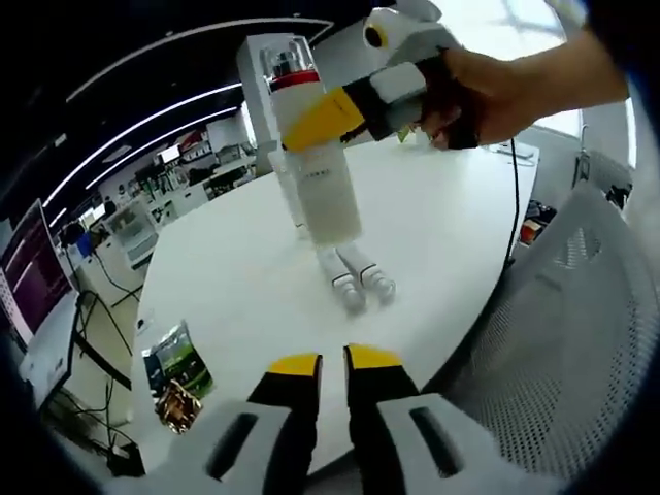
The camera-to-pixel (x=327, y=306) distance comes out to 0.28 metres.
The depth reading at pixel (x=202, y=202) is 1.98 metres.
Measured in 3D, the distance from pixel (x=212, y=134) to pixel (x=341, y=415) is 5.70 metres.
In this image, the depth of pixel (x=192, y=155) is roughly 4.00 metres.
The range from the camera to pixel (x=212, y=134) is 4.13 metres.
